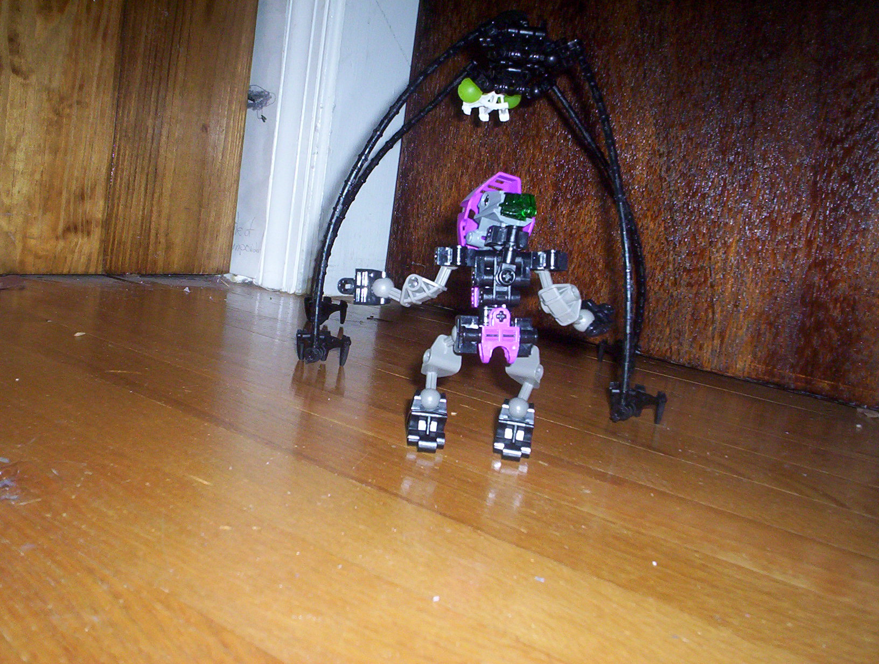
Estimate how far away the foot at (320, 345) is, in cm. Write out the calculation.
Edges: (296, 344), (349, 349)
Real size: about 3.4 cm
Size in the image = sqrt((349 - 296)^2 + (349 - 344)^2) = 53 px
Focal length: about 970 px
Distance = focal length * real size / size in the image = 970 * 3.4 / 53 = 62.2 cm
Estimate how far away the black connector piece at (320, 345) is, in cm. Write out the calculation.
Edges: (296, 344), (349, 349)
Real size: about 3.4 cm
Size in the image = sqrt((349 - 296)^2 + (349 - 344)^2) = 53 px
Distance = focal length * real size / size in the image = 970 * 3.4 / 53 = 62.2 cm
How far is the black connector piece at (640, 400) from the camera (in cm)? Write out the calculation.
Edges: (609, 402), (666, 402)
Real size: about 3.4 cm
Size in the image = 666 - 609 = 57 px
Distance = focal length * real size / size in the image = 970 * 3.4 / 57 = 57.9 cm
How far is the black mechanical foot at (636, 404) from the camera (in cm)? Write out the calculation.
Edges: (609, 400), (667, 400)
Real size: about 3.5 cm
Size in the image = 667 - 609 = 58 px
Distance = focal length * real size / size in the image = 970 * 3.5 / 58 = 58.5 cm
